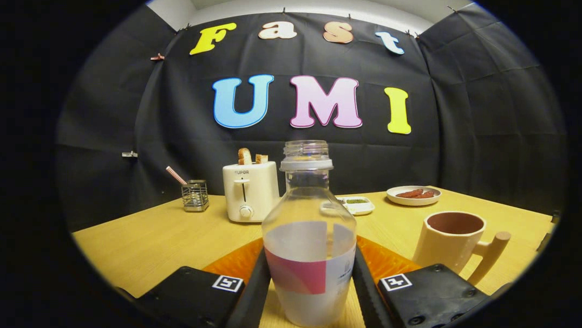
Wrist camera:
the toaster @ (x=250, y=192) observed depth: 386 mm.
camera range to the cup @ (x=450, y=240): 101 mm.
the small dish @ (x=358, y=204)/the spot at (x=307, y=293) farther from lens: The small dish @ (x=358, y=204).
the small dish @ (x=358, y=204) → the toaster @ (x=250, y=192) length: 309 mm.
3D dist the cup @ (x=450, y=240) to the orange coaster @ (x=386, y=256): 90 mm.
